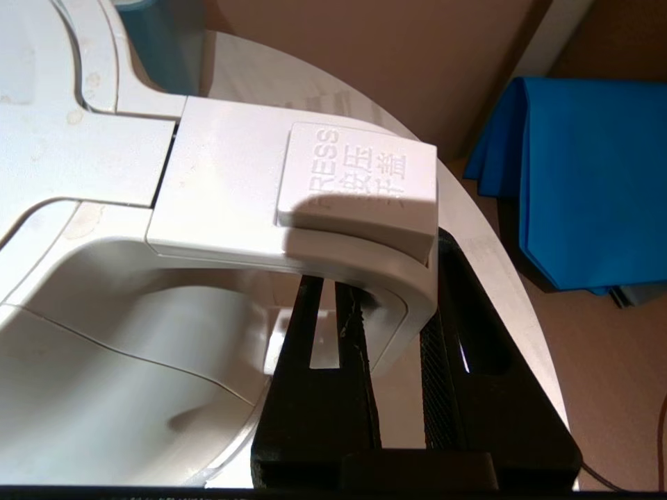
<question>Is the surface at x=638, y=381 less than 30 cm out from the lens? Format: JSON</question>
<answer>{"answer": false}</answer>
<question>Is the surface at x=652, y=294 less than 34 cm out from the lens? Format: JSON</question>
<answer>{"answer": false}</answer>
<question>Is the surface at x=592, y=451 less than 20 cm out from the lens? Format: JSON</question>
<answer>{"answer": false}</answer>
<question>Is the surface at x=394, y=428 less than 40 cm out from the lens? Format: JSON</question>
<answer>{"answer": true}</answer>
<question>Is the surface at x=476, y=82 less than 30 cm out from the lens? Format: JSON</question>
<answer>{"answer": false}</answer>
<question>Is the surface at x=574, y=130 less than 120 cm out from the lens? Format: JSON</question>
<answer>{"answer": true}</answer>
